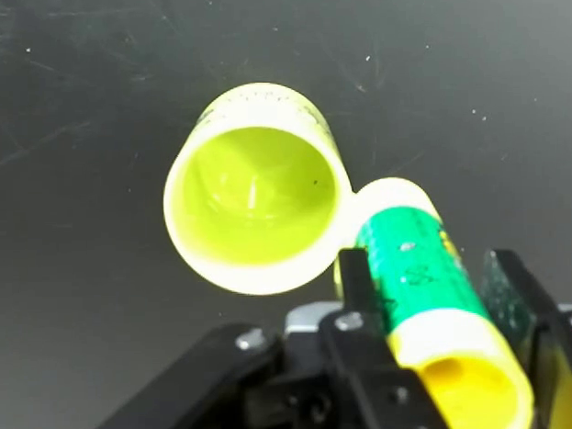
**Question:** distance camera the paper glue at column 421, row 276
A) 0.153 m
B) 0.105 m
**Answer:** A

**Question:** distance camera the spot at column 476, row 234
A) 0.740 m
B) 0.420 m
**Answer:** B

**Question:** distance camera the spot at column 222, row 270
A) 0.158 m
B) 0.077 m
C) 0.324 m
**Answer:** C

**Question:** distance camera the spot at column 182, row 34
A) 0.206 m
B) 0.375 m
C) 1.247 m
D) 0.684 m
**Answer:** B

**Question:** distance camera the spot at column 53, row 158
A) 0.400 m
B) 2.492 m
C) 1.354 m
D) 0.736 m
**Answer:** A

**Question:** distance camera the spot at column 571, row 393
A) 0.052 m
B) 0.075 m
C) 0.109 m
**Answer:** C

